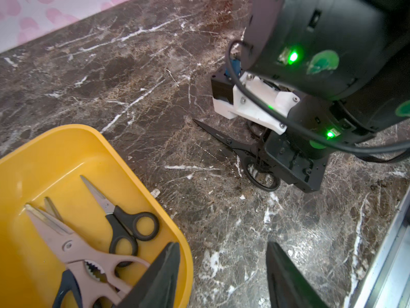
Q: Is the storage box at (96, 133) left or right of the gripper, and by how much?
A: Measured left/right from the fingertips, the storage box at (96, 133) sits 0.154 meters to the left.
